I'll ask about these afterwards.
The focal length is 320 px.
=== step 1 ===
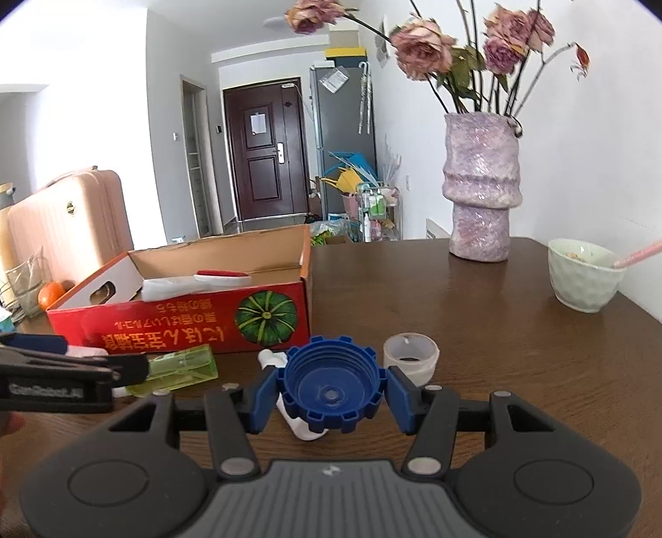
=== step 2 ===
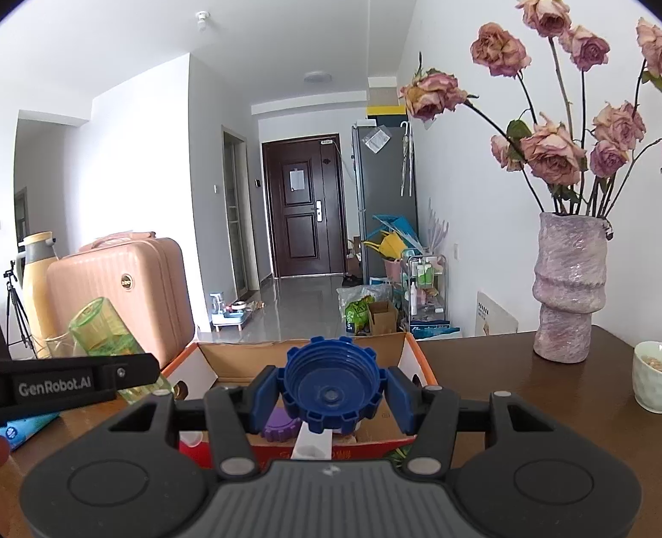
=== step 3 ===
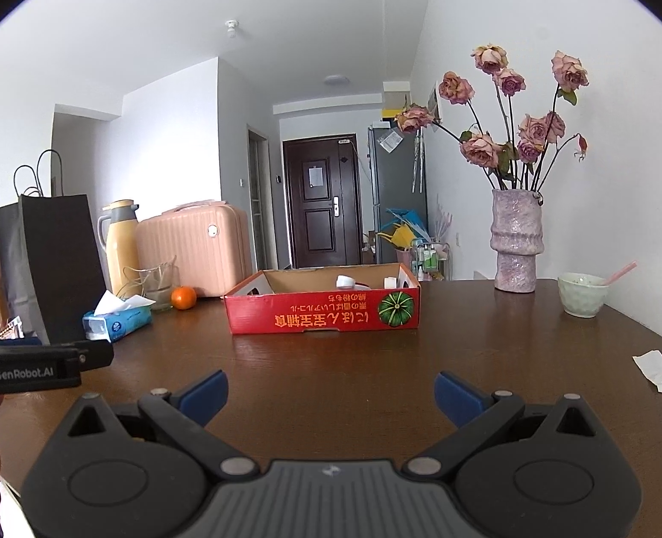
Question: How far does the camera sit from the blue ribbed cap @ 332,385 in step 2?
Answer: about 137 mm

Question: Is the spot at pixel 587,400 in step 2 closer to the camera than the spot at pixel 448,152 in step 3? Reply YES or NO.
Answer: YES

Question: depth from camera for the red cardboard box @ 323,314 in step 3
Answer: about 511 mm

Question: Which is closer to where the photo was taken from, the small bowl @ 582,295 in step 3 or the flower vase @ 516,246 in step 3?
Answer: the small bowl

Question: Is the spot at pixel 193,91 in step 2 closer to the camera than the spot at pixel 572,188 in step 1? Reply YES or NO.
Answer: NO

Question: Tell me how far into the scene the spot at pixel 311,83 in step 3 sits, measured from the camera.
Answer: about 3772 mm

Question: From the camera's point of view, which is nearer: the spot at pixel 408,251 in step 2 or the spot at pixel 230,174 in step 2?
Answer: the spot at pixel 408,251 in step 2

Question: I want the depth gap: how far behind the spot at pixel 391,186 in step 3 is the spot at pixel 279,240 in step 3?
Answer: about 1486 mm

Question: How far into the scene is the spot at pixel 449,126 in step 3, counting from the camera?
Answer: about 1911 mm

